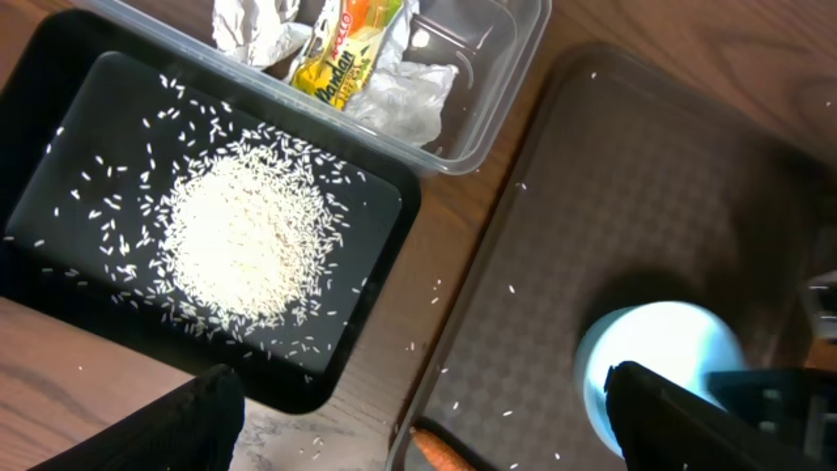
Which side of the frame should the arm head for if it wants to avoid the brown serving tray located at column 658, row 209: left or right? left
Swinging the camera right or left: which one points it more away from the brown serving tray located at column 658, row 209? left
